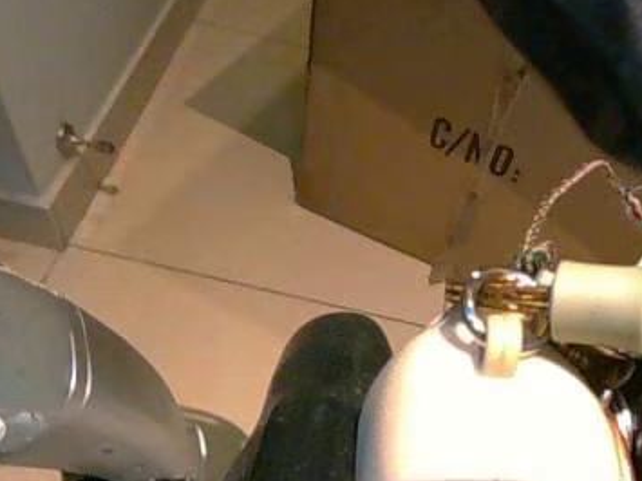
Does the spot at (577, 75) appear deeper in the image than the spot at (373, 129)?
1) No 2) Yes
1) No
Distance between the spot at (458, 160) and the spot at (373, 129) please
1) 7.0 centimetres 2) 4.3 centimetres 3) 2.6 centimetres 4) 11.4 centimetres
4) 11.4 centimetres
Distance of the spot at (141, 161) from the lens?
1) 174.1 centimetres 2) 405.3 centimetres 3) 265.6 centimetres 4) 114.1 centimetres
4) 114.1 centimetres
Say the depth of the spot at (147, 281).
1) 196.4 centimetres 2) 27.2 centimetres 3) 52.6 centimetres 4) 101.6 centimetres
4) 101.6 centimetres
Quick one: depth of the spot at (458, 160)?
1) 151.2 centimetres 2) 89.8 centimetres
2) 89.8 centimetres
How far does the spot at (71, 353) lie from the point of view of this shot?
1) 35.6 centimetres 2) 22.2 centimetres
1) 35.6 centimetres
